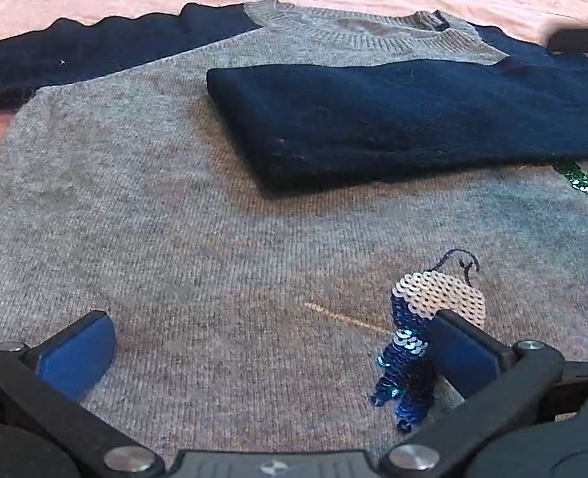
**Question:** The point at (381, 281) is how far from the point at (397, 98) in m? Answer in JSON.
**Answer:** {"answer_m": 0.124}

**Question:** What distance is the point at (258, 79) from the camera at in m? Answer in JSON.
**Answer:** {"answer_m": 0.235}

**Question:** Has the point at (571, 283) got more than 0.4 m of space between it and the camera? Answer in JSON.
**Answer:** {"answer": false}

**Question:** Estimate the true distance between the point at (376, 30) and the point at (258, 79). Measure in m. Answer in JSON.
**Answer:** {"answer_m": 0.164}

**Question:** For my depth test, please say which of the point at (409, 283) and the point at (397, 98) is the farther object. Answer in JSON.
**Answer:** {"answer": "point at (397, 98)"}

